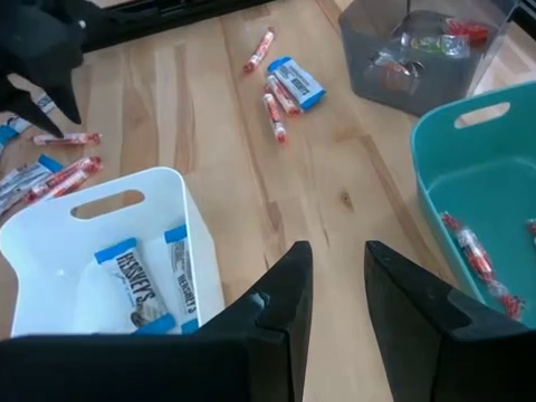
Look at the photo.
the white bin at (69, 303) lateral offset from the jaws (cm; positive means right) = -20.9
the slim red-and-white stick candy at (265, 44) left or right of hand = left
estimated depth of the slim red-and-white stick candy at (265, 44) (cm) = 45.9
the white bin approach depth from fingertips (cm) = 14.9
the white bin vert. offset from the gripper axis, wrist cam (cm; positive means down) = 12.9
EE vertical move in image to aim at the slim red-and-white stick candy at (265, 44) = up
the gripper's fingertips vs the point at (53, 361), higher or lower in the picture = higher
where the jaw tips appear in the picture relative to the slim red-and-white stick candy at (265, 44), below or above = below
